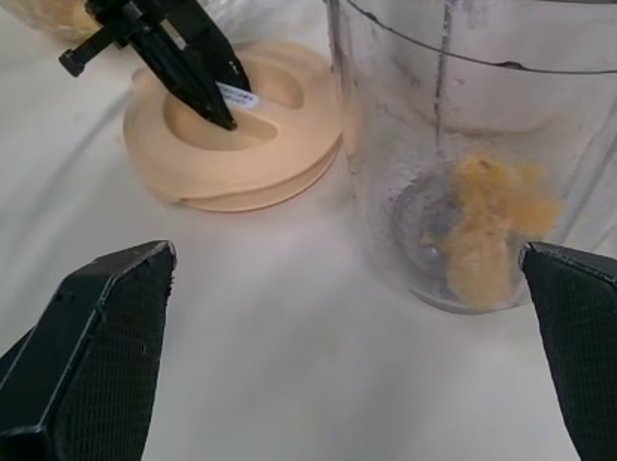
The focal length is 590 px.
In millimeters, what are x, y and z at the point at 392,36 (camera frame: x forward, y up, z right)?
(156, 51, 22)

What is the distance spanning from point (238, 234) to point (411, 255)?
10.3 cm

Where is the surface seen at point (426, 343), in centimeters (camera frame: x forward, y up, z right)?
(27.5, -5.3, 5.5)

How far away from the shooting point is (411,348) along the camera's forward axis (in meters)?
0.274

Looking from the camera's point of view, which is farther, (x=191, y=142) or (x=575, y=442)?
(x=191, y=142)

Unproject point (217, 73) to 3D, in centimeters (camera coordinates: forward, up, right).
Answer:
(34.4, 9.2, -5.3)

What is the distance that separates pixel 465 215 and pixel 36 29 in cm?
34.6

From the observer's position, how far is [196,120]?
1.127 feet

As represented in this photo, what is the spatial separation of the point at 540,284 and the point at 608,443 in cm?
2.7

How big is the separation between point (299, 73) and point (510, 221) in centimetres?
18.9

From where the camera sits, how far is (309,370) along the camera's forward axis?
0.887 ft

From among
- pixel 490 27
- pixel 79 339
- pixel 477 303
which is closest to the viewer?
pixel 79 339

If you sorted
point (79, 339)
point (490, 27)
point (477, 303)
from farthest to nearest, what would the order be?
point (477, 303) > point (490, 27) > point (79, 339)

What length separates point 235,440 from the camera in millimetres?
254

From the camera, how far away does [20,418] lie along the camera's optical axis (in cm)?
5.7

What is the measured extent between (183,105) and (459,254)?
19.2 centimetres

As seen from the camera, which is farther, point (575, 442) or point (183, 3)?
point (183, 3)

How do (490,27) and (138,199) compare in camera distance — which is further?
(138,199)

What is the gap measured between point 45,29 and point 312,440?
333mm

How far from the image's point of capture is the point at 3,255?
0.323m

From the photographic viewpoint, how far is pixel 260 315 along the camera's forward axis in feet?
0.948

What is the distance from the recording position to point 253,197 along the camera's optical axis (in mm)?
325

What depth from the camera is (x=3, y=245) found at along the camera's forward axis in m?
0.327
